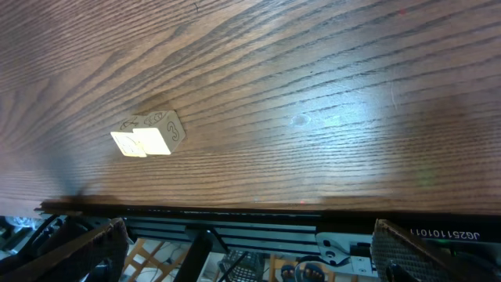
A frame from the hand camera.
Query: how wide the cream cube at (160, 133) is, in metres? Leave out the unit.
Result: 0.04
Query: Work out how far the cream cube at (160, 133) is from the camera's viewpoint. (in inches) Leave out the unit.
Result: 9
